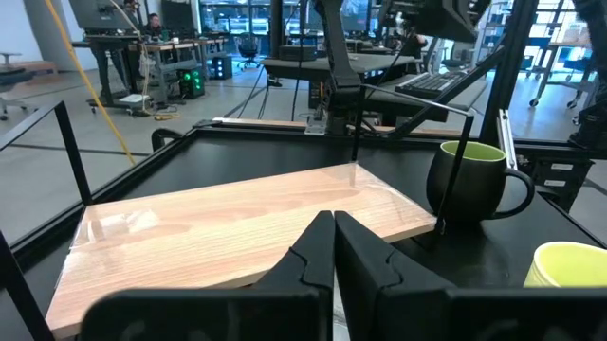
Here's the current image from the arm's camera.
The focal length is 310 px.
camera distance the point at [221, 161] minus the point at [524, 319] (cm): 60.7
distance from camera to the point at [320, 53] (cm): 120.6
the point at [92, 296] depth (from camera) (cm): 26.2
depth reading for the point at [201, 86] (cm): 485.7
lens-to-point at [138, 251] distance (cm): 31.5
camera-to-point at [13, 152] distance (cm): 291.0
